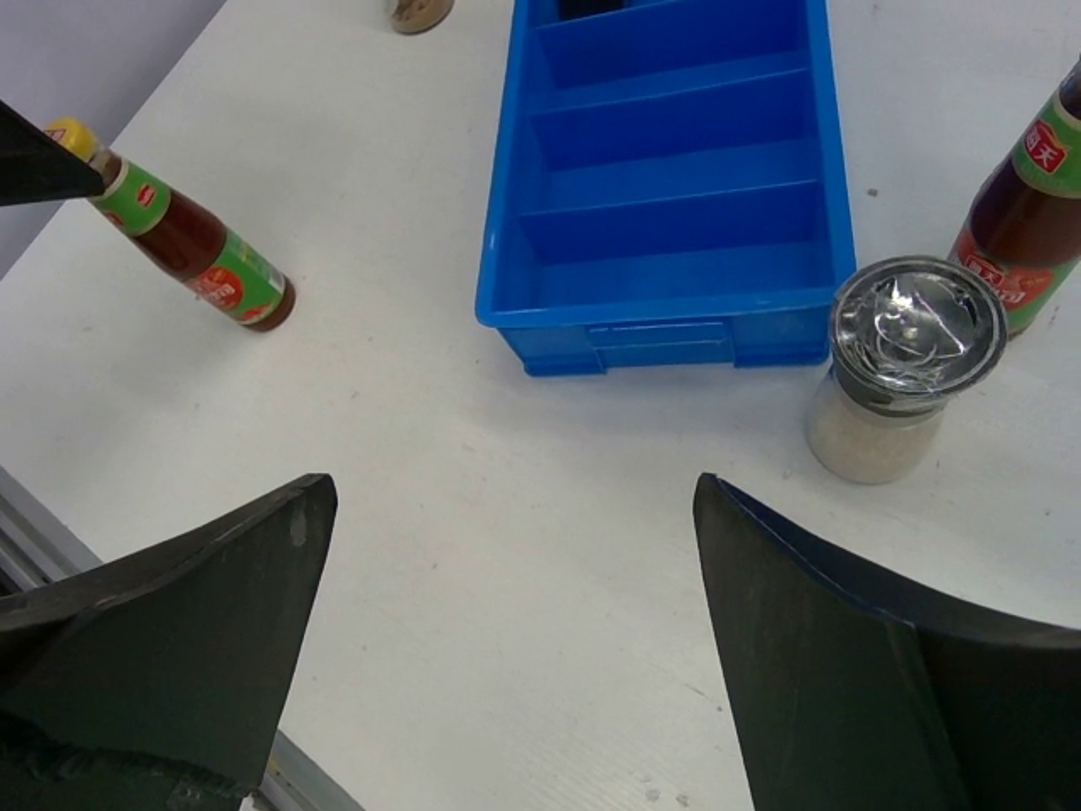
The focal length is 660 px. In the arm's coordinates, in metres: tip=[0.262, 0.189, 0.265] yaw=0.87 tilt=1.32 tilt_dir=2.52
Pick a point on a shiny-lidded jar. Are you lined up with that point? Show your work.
Shiny-lidded jar: pixel (918, 328)
Spot straight below the gripper: (658, 622)
Offset right in the picture ≈ 0.123 m
Offset up in the picture ≈ 0.090 m
Picture right, in the arm's axes = (cos(yaw), sin(yaw)) = (cos(0.87), sin(0.87)) = (0.645, 0.764)
Picture up, in the arm's axes = (-sin(yaw), cos(yaw)) = (-0.764, 0.645)
Move = offset right × picture right + offset up × picture up = 0.123 × (0.645, 0.764) + 0.090 × (-0.764, 0.645) = (0.011, 0.152) m
New position = tip + move = (0.262, 0.189) + (0.011, 0.152) = (0.273, 0.341) m
Distance to move = √(0.011² + 0.152²) = 0.152 m
Lined up (within 0.02 m)? 0.152 ≥ 0.02, so no
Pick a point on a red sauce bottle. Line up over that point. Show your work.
Red sauce bottle: pixel (186, 240)
Spot straight below the gripper: (658, 622)
Offset right in the picture ≈ -0.281 m
Offset up in the picture ≈ 0.235 m
Picture right, in the arm's axes = (cos(yaw), sin(yaw)) = (cos(0.87), sin(0.87)) = (0.645, 0.764)
Picture up, in the arm's axes = (-sin(yaw), cos(yaw)) = (-0.764, 0.645)
Move = offset right × picture right + offset up × picture up = -0.281 × (0.645, 0.764) + 0.235 × (-0.764, 0.645) = (-0.361, -0.063) m
New position = tip + move = (0.262, 0.189) + (-0.361, -0.063) = (-0.099, 0.126) m
Distance to move = √((-0.361)² + (-0.063)²) = 0.366 m
Lined up before the move (within 0.02 m)? 0.366 ≥ 0.02, so no
